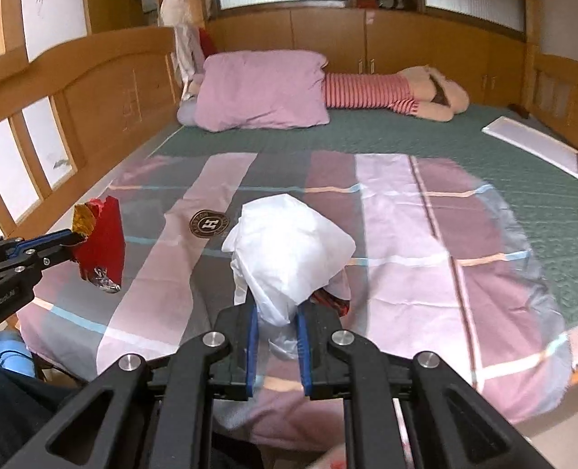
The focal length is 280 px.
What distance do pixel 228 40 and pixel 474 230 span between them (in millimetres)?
1467

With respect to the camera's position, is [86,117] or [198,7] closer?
[86,117]

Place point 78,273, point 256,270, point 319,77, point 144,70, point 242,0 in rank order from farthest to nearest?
point 242,0, point 319,77, point 144,70, point 78,273, point 256,270

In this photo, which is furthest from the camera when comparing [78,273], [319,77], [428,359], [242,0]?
[242,0]

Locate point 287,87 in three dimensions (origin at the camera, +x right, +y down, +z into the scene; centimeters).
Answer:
(-0.3, -54.9, 94.2)

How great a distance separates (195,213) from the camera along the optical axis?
0.546m

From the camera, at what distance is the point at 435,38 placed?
3.493 feet

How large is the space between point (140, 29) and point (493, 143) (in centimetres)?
135.3

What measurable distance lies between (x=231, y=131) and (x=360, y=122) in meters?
0.467

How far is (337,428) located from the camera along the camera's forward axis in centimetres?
26.2

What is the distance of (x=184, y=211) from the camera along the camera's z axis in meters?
0.560

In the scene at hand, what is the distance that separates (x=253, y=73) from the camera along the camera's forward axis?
96.3 centimetres

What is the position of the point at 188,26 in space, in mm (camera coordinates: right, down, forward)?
(-470, -971, 976)

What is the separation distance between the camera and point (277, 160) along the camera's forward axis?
721 mm

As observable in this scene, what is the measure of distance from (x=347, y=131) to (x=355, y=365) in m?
0.904

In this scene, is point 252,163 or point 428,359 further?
point 252,163

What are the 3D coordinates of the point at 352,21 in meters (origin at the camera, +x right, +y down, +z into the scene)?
(0.338, -1.081, 1.098)

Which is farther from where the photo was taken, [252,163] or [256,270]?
[252,163]

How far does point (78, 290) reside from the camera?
15.79 inches

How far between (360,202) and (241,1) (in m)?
1.407

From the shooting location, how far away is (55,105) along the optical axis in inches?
18.18

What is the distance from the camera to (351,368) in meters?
0.067

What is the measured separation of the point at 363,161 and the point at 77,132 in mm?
788
